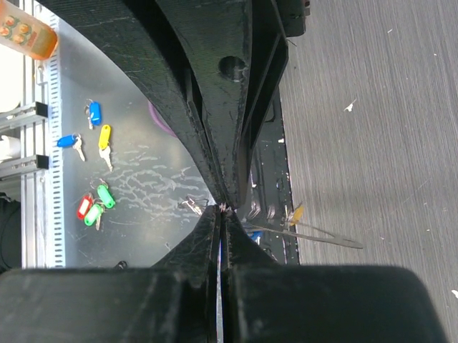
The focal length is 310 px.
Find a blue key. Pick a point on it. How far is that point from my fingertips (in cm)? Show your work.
Where the fingertips would meet: at (221, 213), depth ≈ 14.9 cm
Blue key: at (95, 106), depth ≈ 61.5 cm
Forward = object depth − fingertip depth = 61.5 − 14.9 = 46.6 cm
Right of the fingertips ≈ -26.0 cm
Down from the fingertips ≈ -15.5 cm
Total distance = √(forward² + right² + down²) = √(46.6² + (-26.0)² + (-15.5)²) = 55.6 cm
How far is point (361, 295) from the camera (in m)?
0.032
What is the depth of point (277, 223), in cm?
47.4
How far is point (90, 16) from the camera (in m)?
0.075
